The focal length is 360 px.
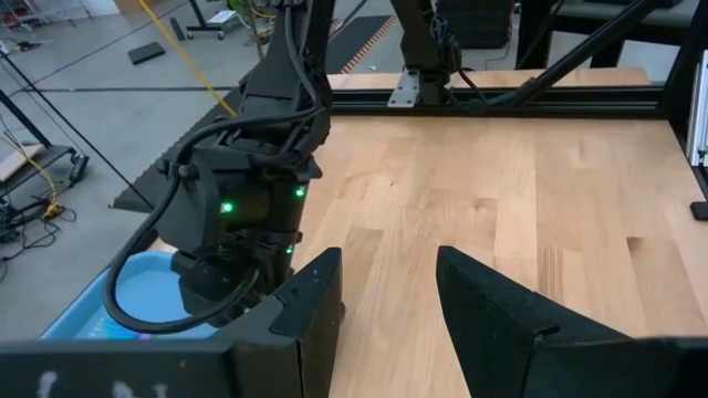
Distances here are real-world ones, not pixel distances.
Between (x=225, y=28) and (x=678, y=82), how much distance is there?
14.797 ft

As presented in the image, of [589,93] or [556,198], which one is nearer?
[556,198]

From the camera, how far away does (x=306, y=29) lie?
0.979 feet

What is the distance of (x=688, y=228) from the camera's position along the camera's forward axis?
0.398 metres

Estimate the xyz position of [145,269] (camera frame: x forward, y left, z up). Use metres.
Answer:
(0.502, 0.299, -0.093)

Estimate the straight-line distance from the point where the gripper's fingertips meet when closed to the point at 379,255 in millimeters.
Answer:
345

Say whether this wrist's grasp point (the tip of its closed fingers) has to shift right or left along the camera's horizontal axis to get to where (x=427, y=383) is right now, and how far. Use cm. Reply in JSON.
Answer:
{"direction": "right", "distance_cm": 5.6}

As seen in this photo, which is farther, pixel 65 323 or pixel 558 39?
pixel 558 39

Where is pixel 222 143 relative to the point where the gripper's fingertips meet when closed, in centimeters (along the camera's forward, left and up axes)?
(18.2, 11.9, 6.8)

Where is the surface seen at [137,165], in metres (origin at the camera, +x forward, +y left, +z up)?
(2.413, 1.488, 0.256)

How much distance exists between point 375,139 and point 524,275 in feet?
1.134

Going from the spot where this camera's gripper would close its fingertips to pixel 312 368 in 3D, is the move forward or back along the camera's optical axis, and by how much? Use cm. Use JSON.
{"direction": "back", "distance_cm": 4.2}

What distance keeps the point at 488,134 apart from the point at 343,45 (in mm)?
2799

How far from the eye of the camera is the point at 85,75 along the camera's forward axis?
406.6 cm

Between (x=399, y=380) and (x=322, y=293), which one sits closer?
(x=322, y=293)

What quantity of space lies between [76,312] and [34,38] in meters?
6.993

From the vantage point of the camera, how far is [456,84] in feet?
2.300

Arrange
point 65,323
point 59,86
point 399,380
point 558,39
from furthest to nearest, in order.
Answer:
point 59,86 → point 558,39 → point 65,323 → point 399,380

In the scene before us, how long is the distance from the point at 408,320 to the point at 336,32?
3.442m

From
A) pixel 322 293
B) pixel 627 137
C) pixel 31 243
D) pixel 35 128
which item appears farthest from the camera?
pixel 35 128

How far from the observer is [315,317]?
0.221 ft

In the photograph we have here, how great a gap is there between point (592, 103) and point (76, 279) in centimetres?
217.5

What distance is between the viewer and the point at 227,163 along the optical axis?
0.865 feet

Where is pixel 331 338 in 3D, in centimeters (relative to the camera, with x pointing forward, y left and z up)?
(8.5, 0.6, -3.2)

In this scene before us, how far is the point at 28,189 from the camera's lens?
7.622 ft

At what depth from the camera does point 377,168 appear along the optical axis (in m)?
0.577

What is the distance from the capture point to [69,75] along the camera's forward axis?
4167 mm
